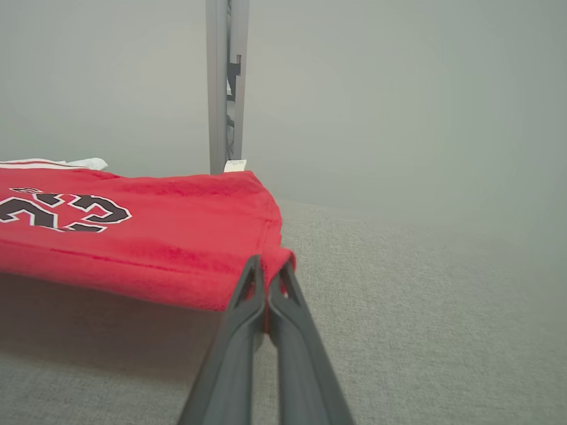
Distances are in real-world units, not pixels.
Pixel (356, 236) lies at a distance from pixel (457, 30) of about 42.4 cm.
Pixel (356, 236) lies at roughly 30.9 cm from the camera.
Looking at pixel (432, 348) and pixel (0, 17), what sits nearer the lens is pixel (432, 348).
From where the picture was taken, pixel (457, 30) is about 50.4 cm away.
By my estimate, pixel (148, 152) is 63.2 cm from the camera.
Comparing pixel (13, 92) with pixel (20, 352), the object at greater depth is pixel (13, 92).
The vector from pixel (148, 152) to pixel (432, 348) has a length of 62.9 cm.
